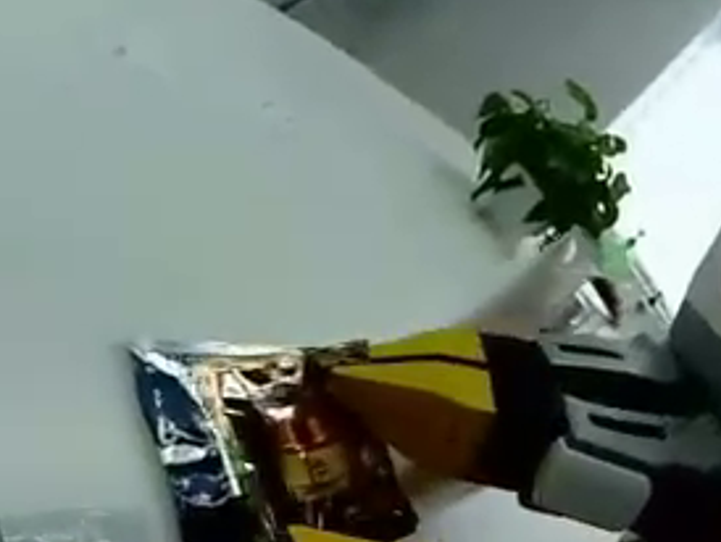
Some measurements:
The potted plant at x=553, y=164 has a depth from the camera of 0.974m.
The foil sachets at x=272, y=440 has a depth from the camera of 0.141m.
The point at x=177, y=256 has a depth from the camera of 0.339m.
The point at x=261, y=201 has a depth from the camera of 0.471m.
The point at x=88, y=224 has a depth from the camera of 0.296m.
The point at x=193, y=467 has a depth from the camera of 0.238m.
